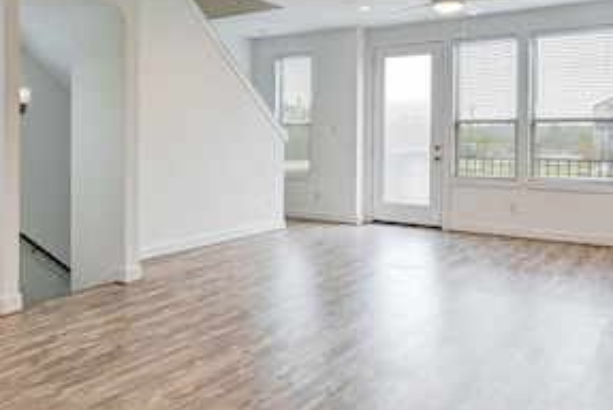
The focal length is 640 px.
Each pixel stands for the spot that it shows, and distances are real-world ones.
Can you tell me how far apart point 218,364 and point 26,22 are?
13.9 feet

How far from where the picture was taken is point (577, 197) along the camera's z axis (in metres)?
8.30

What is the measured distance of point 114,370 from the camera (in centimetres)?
339

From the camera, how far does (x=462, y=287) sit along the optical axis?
5.76 m

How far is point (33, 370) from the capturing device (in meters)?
3.28

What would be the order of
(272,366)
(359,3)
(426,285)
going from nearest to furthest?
(272,366)
(426,285)
(359,3)

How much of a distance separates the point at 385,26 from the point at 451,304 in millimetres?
5093

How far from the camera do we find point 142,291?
505cm

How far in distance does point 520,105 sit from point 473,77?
68cm

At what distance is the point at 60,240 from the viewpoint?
7.06 metres

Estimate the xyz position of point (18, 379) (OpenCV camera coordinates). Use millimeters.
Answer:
(-1504, 917, 3157)

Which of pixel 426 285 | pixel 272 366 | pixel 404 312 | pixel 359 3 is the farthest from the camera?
pixel 359 3

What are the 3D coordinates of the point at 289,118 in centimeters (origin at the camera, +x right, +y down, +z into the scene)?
(-31, -133, 978)

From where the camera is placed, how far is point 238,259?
6.51 meters

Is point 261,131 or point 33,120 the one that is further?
point 261,131

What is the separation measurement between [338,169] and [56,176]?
4.11 meters

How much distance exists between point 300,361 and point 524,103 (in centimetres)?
586

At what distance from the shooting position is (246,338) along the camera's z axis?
13.4 feet

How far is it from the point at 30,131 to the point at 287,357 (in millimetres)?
4609

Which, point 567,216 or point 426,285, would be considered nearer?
point 426,285

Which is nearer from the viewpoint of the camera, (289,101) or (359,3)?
(359,3)

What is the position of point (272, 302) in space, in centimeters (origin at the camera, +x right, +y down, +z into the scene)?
(-29, 74, 499)

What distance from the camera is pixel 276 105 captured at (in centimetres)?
985
